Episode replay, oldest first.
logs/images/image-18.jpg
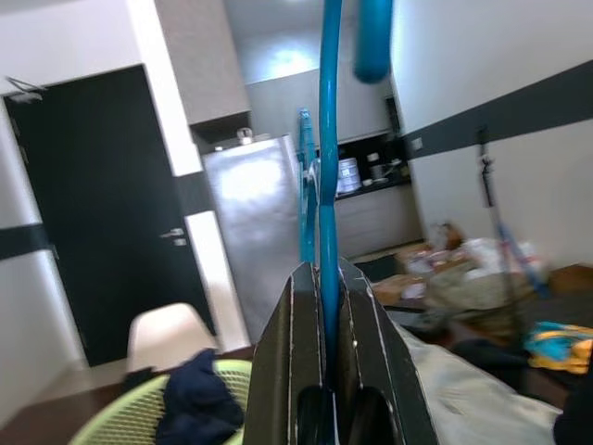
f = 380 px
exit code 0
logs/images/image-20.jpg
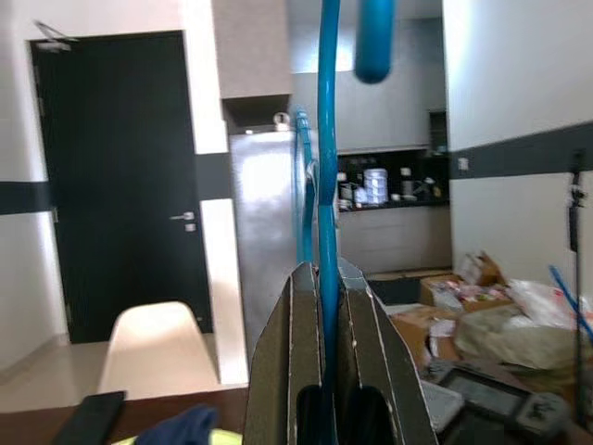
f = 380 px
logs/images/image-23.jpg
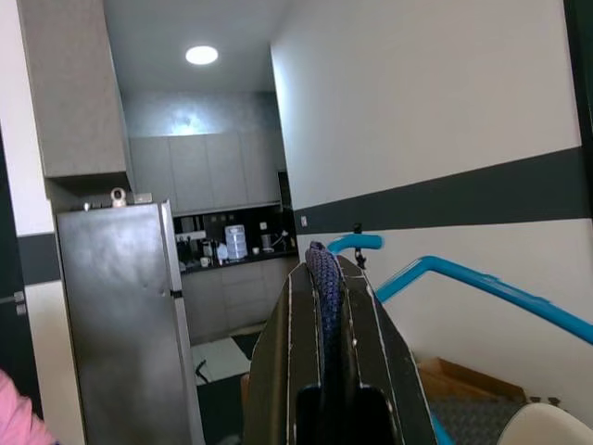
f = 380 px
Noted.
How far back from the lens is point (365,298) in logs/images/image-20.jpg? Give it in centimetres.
Approximately 8.4 centimetres.
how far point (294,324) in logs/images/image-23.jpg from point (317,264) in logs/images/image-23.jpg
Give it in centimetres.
It comes to 1.9 centimetres.
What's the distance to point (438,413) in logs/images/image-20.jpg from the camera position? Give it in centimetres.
It's 47.7 centimetres away.
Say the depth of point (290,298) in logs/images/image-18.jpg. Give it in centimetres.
Roughly 8.5 centimetres from the viewpoint.
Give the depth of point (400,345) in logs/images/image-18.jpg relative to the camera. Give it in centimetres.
It's about 7.5 centimetres away.
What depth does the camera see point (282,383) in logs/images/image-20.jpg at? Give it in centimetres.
Roughly 6.8 centimetres from the viewpoint.
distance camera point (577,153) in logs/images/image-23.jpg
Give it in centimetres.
The depth is 87.1 centimetres.
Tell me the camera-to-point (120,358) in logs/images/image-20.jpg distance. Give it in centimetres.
Roughly 102.9 centimetres.
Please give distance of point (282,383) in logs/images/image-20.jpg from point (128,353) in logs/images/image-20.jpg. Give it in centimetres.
112.6 centimetres
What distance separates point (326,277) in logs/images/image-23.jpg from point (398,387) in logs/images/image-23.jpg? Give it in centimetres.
roughly 2.9 centimetres
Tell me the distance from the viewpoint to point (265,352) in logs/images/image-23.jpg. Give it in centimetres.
Around 7.4 centimetres.
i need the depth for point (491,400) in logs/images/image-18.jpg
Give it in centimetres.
Close to 31.9 centimetres.
